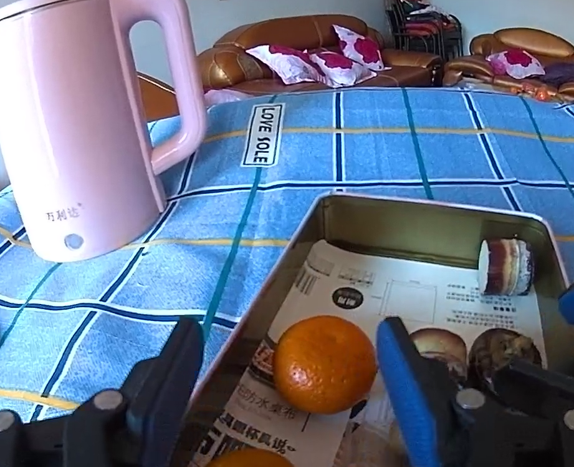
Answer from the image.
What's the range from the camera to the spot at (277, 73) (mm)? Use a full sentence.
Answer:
The spot at (277, 73) has a depth from the camera of 2163 mm.
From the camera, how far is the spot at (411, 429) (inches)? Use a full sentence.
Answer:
From where the picture was taken, the spot at (411, 429) is about 3.0 in away.
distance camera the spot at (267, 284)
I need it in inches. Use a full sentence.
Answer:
Measured from the camera, the spot at (267, 284) is 7.0 in away.
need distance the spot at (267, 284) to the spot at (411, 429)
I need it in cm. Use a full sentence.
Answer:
The vector from the spot at (267, 284) to the spot at (411, 429) has a length of 11.0 cm.
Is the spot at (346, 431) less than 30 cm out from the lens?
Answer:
Yep
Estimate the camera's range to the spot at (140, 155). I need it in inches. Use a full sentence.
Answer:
Seen from the camera, the spot at (140, 155) lies at a depth of 11.8 in.
